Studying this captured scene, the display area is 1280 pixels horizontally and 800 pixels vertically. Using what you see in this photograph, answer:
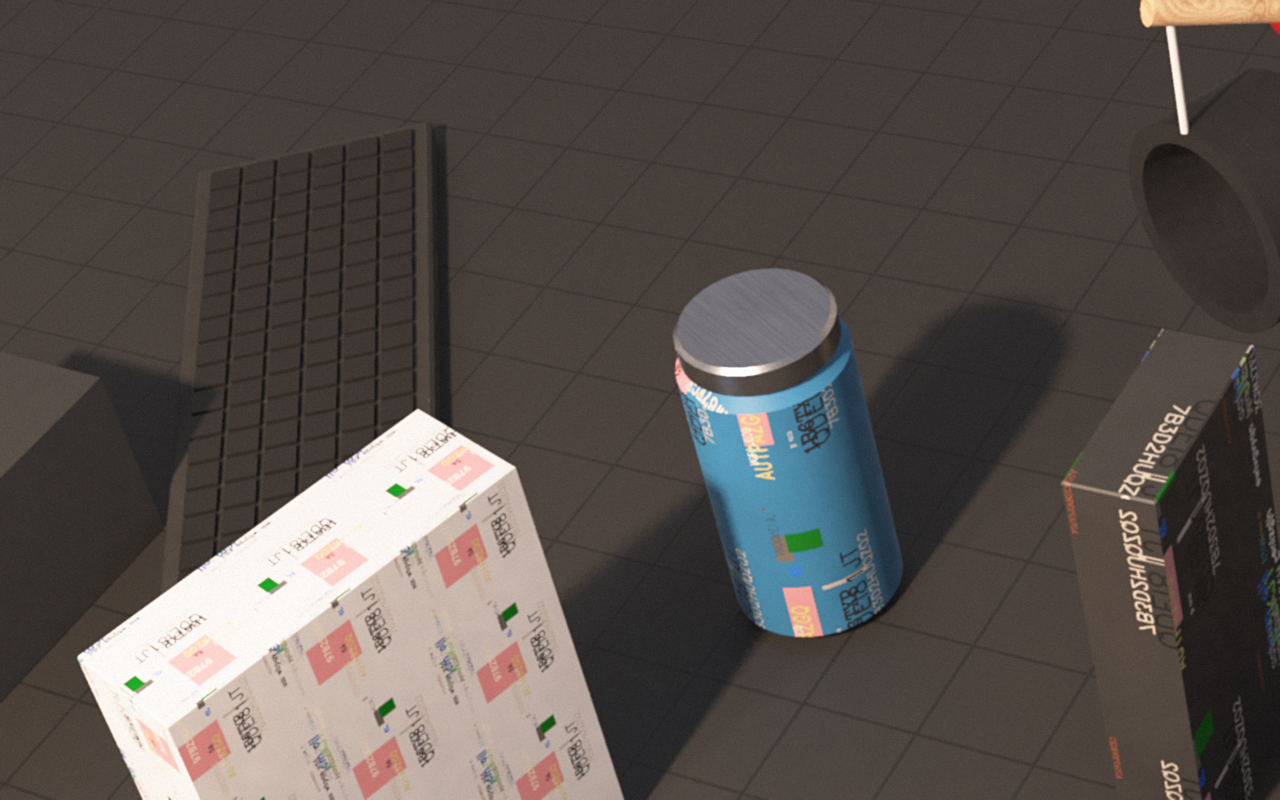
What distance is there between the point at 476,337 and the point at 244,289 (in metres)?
0.13

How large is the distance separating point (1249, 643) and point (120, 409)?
63.0 centimetres

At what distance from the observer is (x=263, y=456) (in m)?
1.50

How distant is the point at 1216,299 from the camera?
126.9cm

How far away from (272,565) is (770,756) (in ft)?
0.83

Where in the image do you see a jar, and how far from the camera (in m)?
(787, 452), 1.268 m

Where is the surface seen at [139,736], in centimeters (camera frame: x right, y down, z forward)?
(-17.9, 12.1, 113.0)

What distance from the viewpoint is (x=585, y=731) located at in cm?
124.2

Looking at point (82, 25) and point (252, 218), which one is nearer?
point (252, 218)

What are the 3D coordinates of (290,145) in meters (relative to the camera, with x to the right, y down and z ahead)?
(-0.191, -0.139, 1.726)

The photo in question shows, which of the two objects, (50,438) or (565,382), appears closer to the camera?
(50,438)

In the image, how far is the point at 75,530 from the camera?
1.44 meters

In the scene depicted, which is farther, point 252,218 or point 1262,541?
point 252,218

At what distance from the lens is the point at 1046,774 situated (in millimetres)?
1252

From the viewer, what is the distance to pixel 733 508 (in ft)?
4.26

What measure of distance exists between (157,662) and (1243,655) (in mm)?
403

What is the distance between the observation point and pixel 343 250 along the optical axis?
5.292ft

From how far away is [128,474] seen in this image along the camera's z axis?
4.807 feet
